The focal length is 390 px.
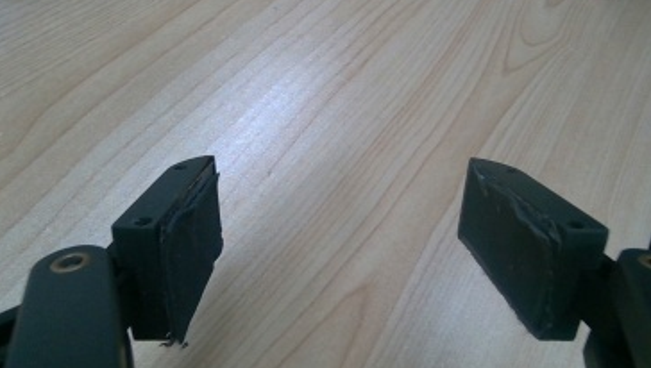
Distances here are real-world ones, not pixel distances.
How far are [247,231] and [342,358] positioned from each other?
0.176 ft

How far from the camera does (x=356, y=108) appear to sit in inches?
6.66

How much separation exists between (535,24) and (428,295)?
6.92 inches

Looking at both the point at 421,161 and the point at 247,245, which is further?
the point at 421,161

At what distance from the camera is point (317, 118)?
0.532ft

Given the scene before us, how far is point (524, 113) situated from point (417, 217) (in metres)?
0.087

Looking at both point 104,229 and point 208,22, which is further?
point 208,22

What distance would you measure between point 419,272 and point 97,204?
0.383 ft

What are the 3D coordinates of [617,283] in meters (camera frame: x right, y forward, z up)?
(0.048, 0.065, -0.016)

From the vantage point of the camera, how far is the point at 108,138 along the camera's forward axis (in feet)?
0.448

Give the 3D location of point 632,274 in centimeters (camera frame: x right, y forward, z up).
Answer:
(5.0, 6.3, -1.5)

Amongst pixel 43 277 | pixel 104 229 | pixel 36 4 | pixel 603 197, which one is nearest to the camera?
pixel 43 277

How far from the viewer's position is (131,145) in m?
0.138

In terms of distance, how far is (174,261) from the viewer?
71mm

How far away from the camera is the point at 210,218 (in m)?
0.089

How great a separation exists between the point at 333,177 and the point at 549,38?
16.4 centimetres

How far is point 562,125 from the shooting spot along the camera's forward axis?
198 millimetres

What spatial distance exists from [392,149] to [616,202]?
115 millimetres

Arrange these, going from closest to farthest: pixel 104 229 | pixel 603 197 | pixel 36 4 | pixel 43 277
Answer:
pixel 43 277, pixel 104 229, pixel 36 4, pixel 603 197

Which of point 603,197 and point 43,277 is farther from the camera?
point 603,197

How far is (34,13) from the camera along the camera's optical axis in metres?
0.148

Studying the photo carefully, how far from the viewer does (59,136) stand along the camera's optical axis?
0.132 meters

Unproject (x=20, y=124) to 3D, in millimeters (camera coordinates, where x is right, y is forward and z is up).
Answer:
(-106, 131, 21)
